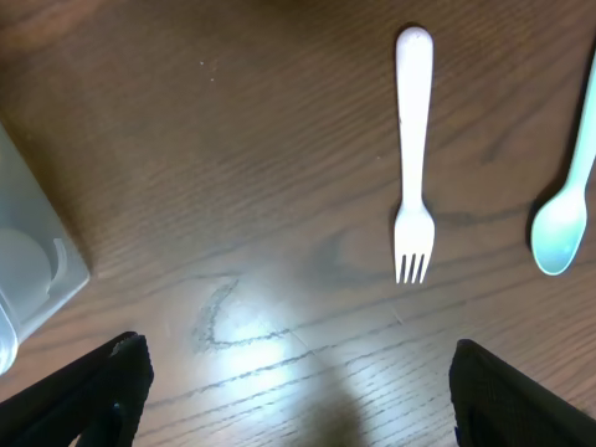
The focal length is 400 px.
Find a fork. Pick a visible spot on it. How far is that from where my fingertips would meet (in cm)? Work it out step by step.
Where the fingertips would meet: at (293, 369), depth ≈ 9.5 cm
Fork: at (412, 148), depth ≈ 25.1 cm
Ahead = object depth - fingertip depth = 25.1 - 9.5 = 15.6 cm
Right of the fingertips ≈ 7.4 cm
Down from the fingertips ≈ -8.1 cm
Straight-line distance = √(ahead² + right² + down²) = √(15.6² + 7.4² + (-8.1)²) = 19.1 cm
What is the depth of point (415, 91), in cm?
24.2
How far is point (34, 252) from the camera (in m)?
0.25
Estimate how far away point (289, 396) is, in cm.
28.8
